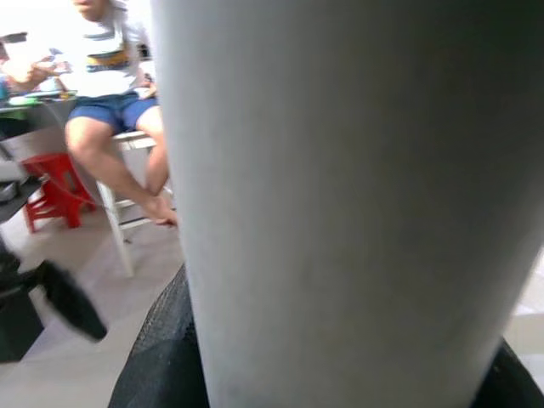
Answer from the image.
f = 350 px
(1) What's the distance to pixel x=155, y=353 from the camera position in meters?
Solution: Close to 0.061 m.
(2) Find the distance between pixel x=400, y=135 and pixel x=155, y=353. In meters, please.
Solution: About 0.054 m, straight-line.
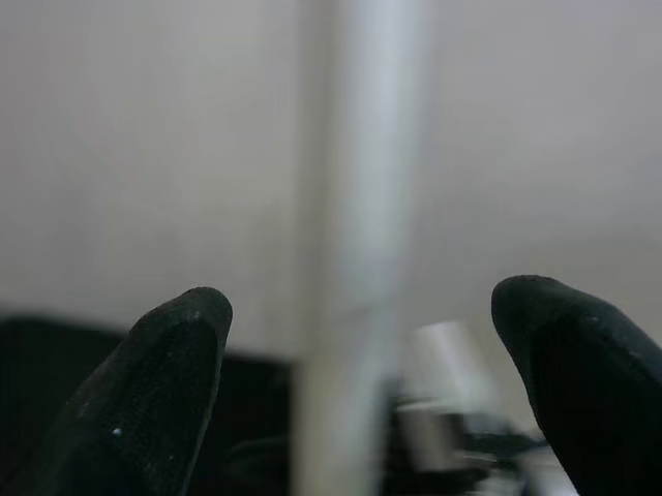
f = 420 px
(3) What's the distance to pixel x=214, y=359 from the camera position in meters?
Solution: Close to 0.086 m.
(4) Find the distance between pixel x=603, y=394 and pixel x=141, y=355. In meters, please.
Solution: About 0.074 m, straight-line.
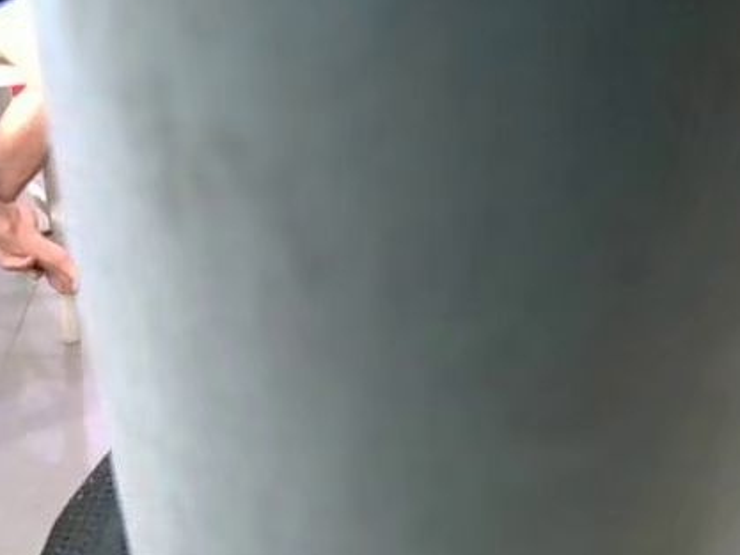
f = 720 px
(5) What's the distance to pixel x=531, y=541 from the camera position in meters?
Solution: Close to 0.079 m.
(6) Find the distance between pixel x=118, y=109 and the leg seen at x=451, y=247. In meters, please.
Solution: About 0.034 m, straight-line.
